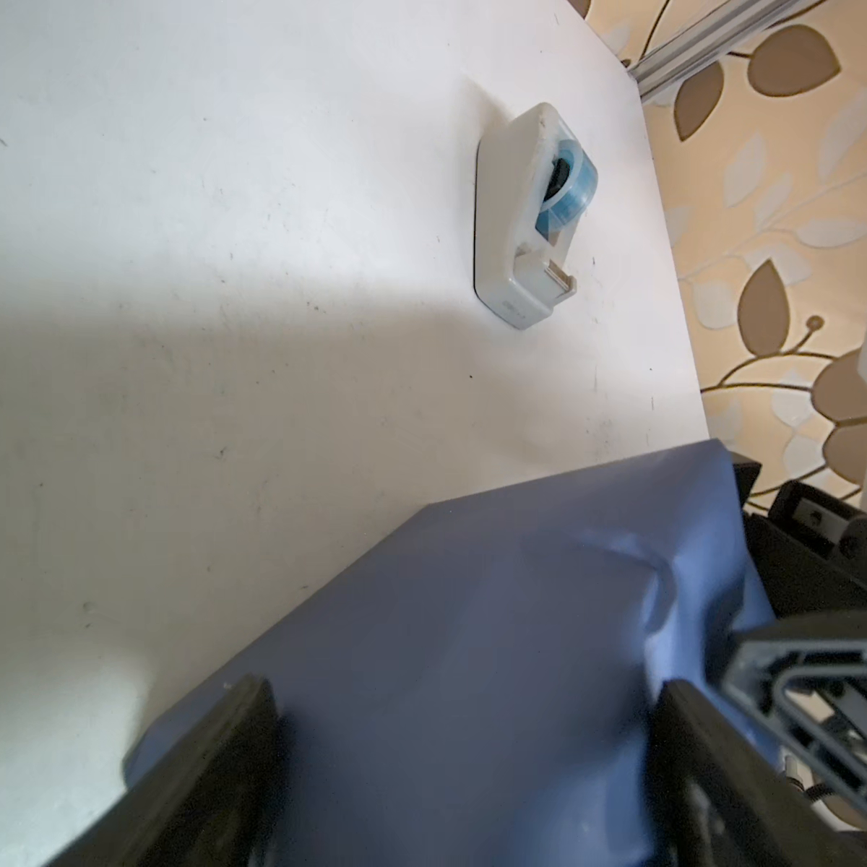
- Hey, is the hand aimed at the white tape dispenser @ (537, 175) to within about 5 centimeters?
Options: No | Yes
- No
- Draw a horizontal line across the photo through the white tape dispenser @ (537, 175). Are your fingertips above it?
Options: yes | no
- no
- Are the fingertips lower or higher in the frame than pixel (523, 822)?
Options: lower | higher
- higher
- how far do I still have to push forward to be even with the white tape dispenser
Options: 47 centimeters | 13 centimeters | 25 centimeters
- 25 centimeters
